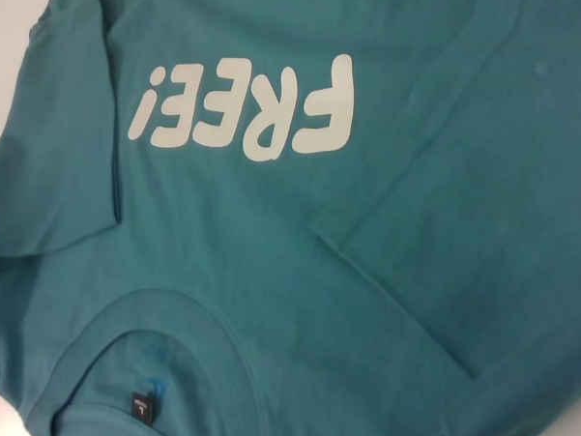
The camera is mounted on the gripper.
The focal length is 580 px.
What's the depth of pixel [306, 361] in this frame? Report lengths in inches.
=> ~10.4 inches.
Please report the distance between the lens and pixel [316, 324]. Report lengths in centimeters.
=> ~26.4 centimeters.
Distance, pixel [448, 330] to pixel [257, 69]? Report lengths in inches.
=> ~7.1 inches.
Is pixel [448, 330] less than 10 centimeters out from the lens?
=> No.
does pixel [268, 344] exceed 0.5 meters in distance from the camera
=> No.
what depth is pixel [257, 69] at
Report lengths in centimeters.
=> ~33.0 centimeters.
